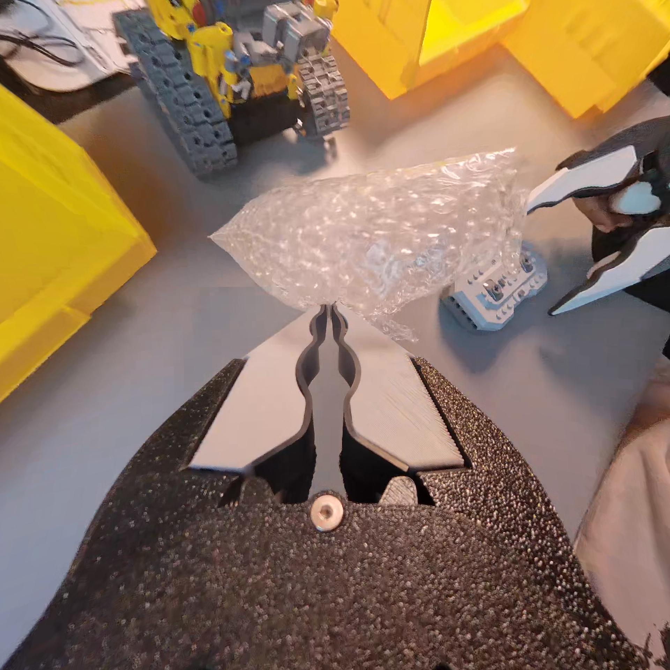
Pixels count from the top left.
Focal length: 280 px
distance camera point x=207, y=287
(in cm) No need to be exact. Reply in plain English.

The distance between the lens and point x=207, y=287 is 24 cm.

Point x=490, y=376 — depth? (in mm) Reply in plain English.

The distance between the lens and point x=490, y=376 is 274 mm.

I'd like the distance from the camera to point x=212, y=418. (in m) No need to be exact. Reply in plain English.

Along the camera's viewing axis, point x=212, y=418 is 0.08 m out.

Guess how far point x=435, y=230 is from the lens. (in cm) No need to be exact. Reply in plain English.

The estimated depth of point x=435, y=230 from the camera is 13 cm.

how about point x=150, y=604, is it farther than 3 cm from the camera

Yep.

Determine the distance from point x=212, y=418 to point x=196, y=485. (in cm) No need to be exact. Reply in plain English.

Between point x=212, y=418 and point x=196, y=485, the distance is 2 cm.

